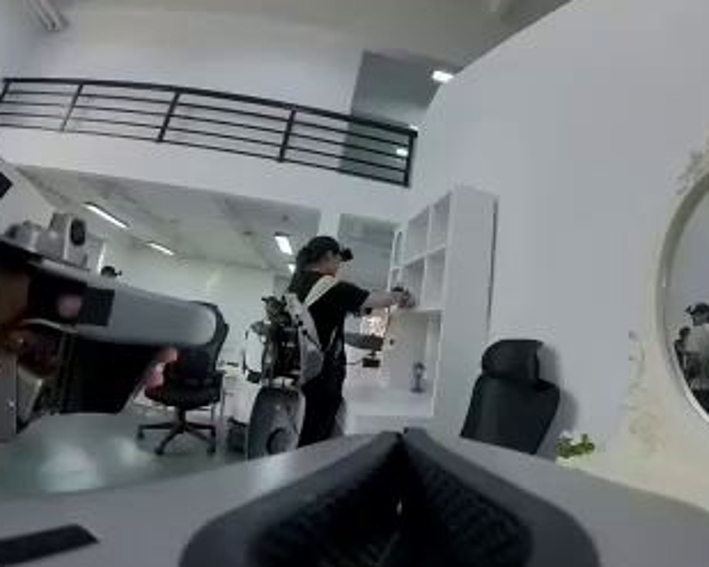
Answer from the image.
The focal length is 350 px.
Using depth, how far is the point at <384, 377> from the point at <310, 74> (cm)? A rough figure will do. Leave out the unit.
461
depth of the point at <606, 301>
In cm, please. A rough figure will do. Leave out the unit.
90
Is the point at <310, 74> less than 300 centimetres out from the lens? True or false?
False.
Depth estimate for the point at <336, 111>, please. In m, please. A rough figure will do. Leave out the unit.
4.80
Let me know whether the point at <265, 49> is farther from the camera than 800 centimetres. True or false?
False.
